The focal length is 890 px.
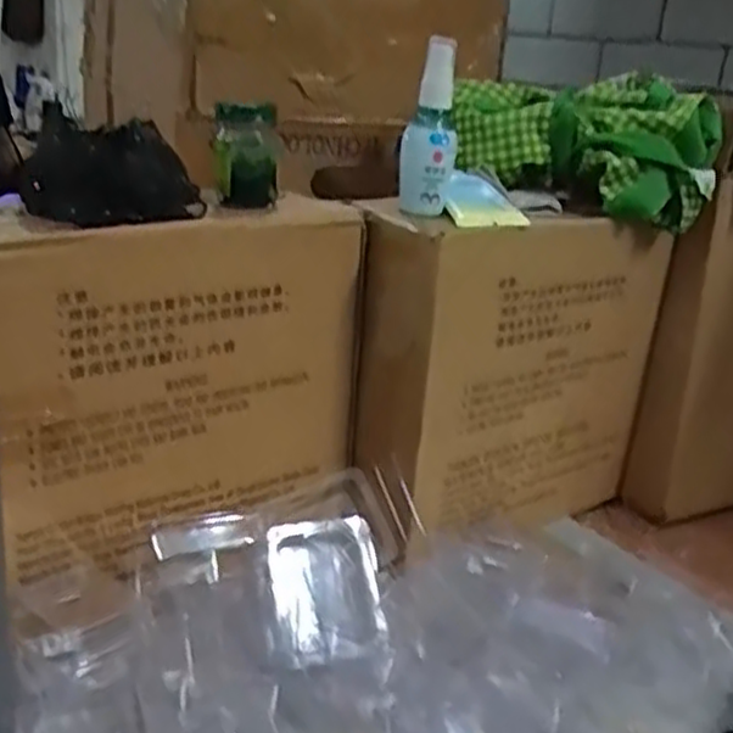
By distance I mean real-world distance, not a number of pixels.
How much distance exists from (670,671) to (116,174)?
1.566 ft

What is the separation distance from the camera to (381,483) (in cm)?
66.6

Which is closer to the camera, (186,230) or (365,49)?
(186,230)

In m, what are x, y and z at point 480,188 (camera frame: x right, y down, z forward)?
(0.087, -0.136, 0.683)

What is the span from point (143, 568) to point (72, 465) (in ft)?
0.30

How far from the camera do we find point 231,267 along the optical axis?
578 millimetres

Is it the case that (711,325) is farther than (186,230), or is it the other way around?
(711,325)

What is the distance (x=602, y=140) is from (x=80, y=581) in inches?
19.83

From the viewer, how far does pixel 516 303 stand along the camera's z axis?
66.6cm

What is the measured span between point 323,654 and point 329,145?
0.47 metres

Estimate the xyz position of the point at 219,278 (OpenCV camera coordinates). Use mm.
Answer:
(-94, -57, 574)

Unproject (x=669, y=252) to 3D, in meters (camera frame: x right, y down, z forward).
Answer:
(0.260, -0.098, 0.766)

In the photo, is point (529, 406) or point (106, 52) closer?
point (529, 406)

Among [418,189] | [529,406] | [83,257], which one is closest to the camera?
[83,257]

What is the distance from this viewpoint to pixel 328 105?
829 mm

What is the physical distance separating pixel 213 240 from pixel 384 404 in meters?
0.18

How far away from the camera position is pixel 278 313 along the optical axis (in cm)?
61.3

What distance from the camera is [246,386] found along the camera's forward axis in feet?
2.03

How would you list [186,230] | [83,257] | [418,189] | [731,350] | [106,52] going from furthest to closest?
[106,52] → [731,350] → [418,189] → [186,230] → [83,257]

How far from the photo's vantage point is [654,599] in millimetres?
660

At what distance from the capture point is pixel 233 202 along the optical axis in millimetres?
617

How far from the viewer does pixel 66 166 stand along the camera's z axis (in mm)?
527

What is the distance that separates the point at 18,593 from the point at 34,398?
4.95 inches
